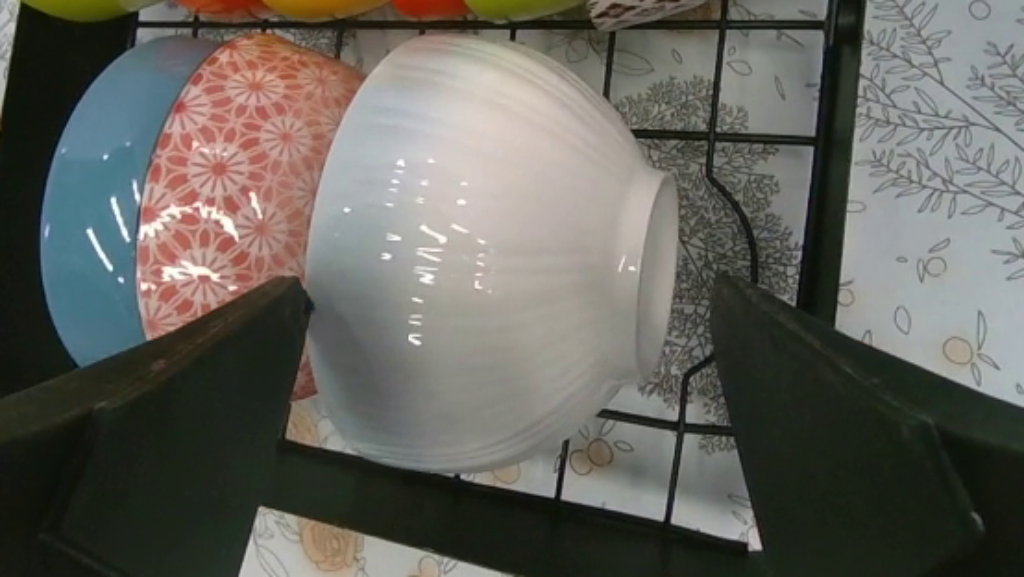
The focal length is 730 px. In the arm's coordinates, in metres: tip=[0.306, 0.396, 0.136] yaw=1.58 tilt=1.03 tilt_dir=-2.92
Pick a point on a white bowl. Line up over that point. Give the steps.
White bowl: at (494, 248)
Where the gripper would land: (506, 293)
Error right in the picture ~ -0.002 m
Error up in the picture ~ 0.010 m
Picture right, in the arm's axes = (cos(yaw), sin(yaw)) = (cos(1.58), sin(1.58)) = (-0.009, 1.000)
Picture up, in the arm's axes = (-sin(yaw), cos(yaw)) = (-1.000, -0.009)
Move = error right * picture right + error up * picture up = -0.002 * (-0.009, 1.000) + 0.010 * (-1.000, -0.009) = (-0.010, -0.002) m
Goal = tip + move = (0.306, 0.396) + (-0.010, -0.002) = (0.296, 0.394) m
Length of the move = sqrt((-0.010)**2 + (-0.002)**2) = 0.010 m
Lined up before the move (within 0.02 m)? 0.010 < 0.02, so yes
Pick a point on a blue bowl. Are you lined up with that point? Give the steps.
Blue bowl: at (119, 117)
Where the gripper would land: (506, 293)
Error right in the picture ~ -0.107 m
Error up in the picture ~ 0.045 m
Picture right, in the arm's axes = (cos(yaw), sin(yaw)) = (cos(1.58), sin(1.58)) = (-0.009, 1.000)
Picture up, in the arm's axes = (-sin(yaw), cos(yaw)) = (-1.000, -0.009)
Move = error right * picture right + error up * picture up = -0.107 * (-0.009, 1.000) + 0.045 * (-1.000, -0.009) = (-0.044, -0.107) m
Goal = tip + move = (0.306, 0.396) + (-0.044, -0.107) = (0.262, 0.289) m
Length of the move = sqrt((-0.044)**2 + (-0.107)**2) = 0.116 m
Lined up (within 0.02 m)? 0.116 >= 0.02, so no
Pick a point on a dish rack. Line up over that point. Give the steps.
Dish rack: at (531, 535)
Where the gripper would land: (506, 293)
Error right in the picture ~ -0.017 m (measured parallel to the ground, though from here the point appears right of the landing spot)
Error up in the picture ~ -0.070 m
Picture right, in the arm's axes = (cos(yaw), sin(yaw)) = (cos(1.58), sin(1.58)) = (-0.009, 1.000)
Picture up, in the arm's axes = (-sin(yaw), cos(yaw)) = (-1.000, -0.009)
Move = error right * picture right + error up * picture up = -0.017 * (-0.009, 1.000) + (-0.070) * (-1.000, -0.009) = (0.070, -0.016) m
Goal = tip + move = (0.306, 0.396) + (0.070, -0.016) = (0.376, 0.380) m
Length of the move = sqrt(0.070**2 + (-0.016)**2) = 0.072 m
Lined up before the move (within 0.02 m)? 0.072 >= 0.02, so no
